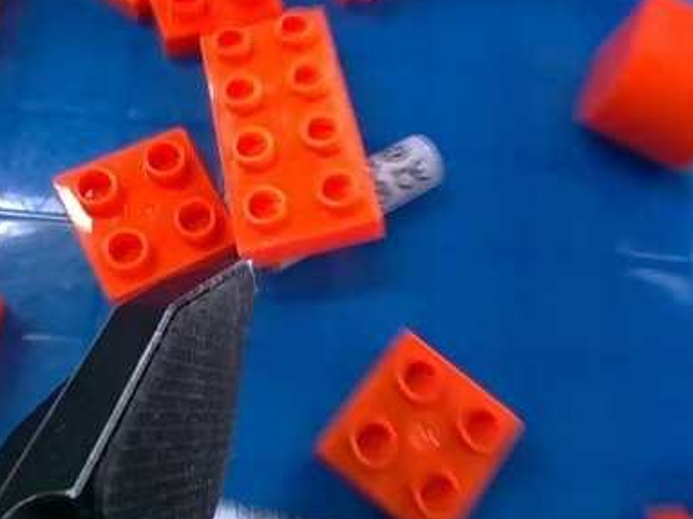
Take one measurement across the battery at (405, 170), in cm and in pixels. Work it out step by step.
Actual size ≈ 1.3 cm
Opposite edges: (393, 145), (418, 195)
Size in the image = sqrt((418 - 393)^2 + (195 - 145)^2) = 56 px
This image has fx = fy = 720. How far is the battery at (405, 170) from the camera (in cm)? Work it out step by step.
Depth = focal length * actual size / size in the image = 720 * 1.3 / 56 = 16.7 cm
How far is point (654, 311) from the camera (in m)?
0.176
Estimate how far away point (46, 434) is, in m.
0.061
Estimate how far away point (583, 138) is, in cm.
19.0
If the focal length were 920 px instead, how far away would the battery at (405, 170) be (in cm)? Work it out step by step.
Depth = focal length * actual size / size in the image = 920 * 1.3 / 56 = 21.4 cm
